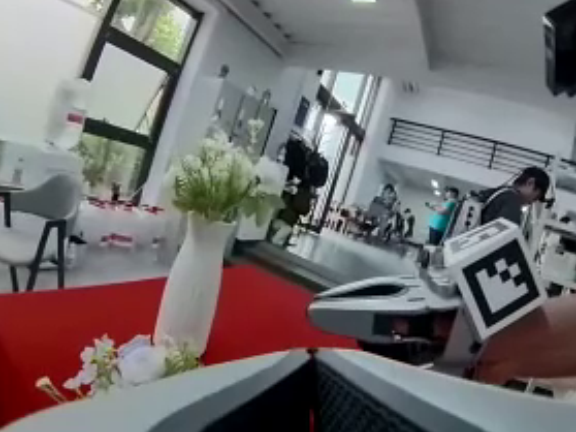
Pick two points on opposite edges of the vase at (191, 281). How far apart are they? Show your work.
Real size: about 8.2 cm
Edges: (169, 276), (219, 289)
Apparent size = sqrt((219 - 169)^2 + (289 - 276)^2) = 52 px
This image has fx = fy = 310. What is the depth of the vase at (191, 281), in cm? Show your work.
Depth = focal length * real size / apparent size = 310 * 8.2 / 52 = 48.9 cm
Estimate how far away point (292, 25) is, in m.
3.465
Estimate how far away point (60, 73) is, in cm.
212.6
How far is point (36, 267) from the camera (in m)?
1.129
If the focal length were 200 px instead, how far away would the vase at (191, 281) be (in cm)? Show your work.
Depth = focal length * real size / apparent size = 200 * 8.2 / 52 = 31.5 cm
